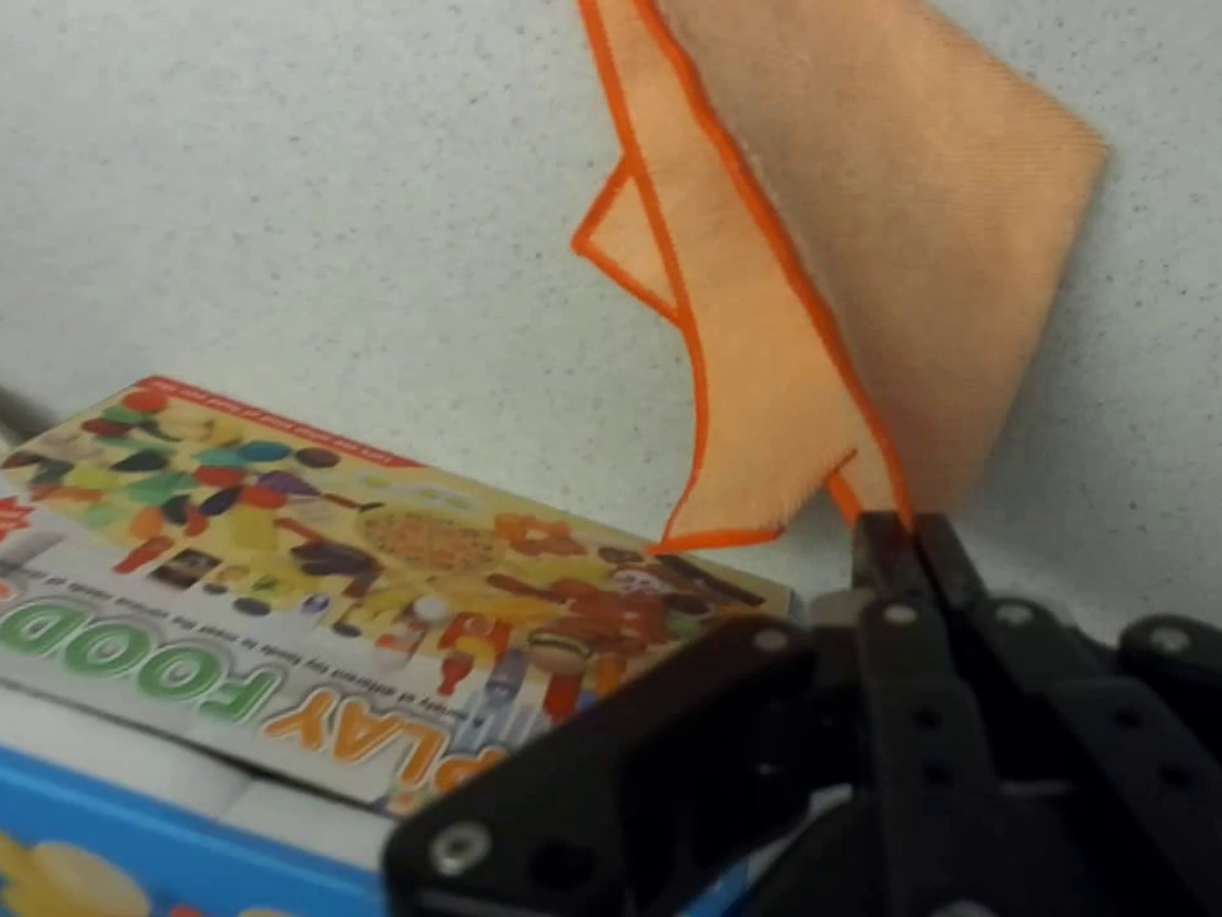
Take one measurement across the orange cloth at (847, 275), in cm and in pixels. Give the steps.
Actual span ≈ 14.6 cm
Edges: (609, 275), (1058, 275)
Span in pixels = 1058 - 609 = 449 px
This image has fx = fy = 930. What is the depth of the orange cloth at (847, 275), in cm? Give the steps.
Depth = focal length × actual span / span in pixels = 930 × 14.6 / 449 = 30.2 cm
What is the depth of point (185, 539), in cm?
31.0
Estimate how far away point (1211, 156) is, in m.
0.283
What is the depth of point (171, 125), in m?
0.335
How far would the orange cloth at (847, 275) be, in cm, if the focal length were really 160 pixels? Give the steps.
Depth = focal length × actual span / span in pixels = 160 × 14.6 / 449 = 5.2 cm
